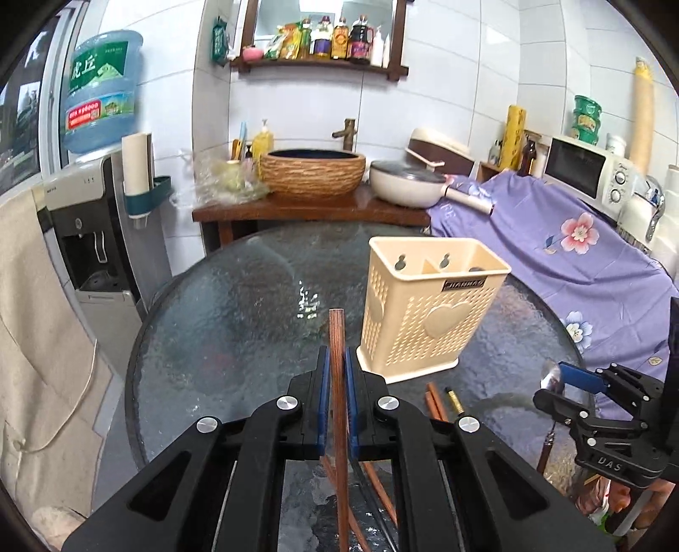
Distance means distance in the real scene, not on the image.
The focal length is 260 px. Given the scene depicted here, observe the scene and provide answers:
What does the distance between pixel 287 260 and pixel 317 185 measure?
37.0cm

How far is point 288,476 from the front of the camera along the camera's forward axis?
0.191 meters

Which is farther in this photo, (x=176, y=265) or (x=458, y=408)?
(x=176, y=265)

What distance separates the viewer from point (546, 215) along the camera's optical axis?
73.8 cm

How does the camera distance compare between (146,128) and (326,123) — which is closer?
(146,128)

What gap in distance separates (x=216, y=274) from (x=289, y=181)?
445 millimetres

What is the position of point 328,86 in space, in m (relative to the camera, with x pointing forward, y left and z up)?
(0.898, 0.046, 0.871)

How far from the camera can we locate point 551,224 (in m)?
0.712

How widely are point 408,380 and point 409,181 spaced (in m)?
0.659

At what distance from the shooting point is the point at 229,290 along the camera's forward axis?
412 mm

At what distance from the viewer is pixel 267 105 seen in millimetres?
915

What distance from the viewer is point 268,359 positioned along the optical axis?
0.307m

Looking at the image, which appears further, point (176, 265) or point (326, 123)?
point (326, 123)

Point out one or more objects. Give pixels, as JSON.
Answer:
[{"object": "round glass table", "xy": [221, 323]}, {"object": "brown wooden chopstick", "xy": [338, 382]}]

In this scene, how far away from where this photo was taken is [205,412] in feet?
0.762

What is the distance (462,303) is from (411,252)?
76mm

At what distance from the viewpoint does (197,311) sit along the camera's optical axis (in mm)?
361

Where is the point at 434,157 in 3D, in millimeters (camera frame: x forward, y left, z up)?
(905, -384, 514)
